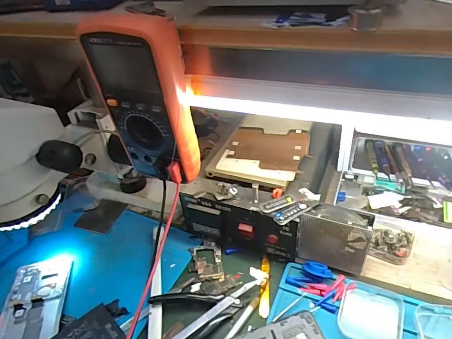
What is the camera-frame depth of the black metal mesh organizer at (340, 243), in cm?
40.8
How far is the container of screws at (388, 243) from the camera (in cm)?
44.4
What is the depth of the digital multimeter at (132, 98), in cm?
33.4
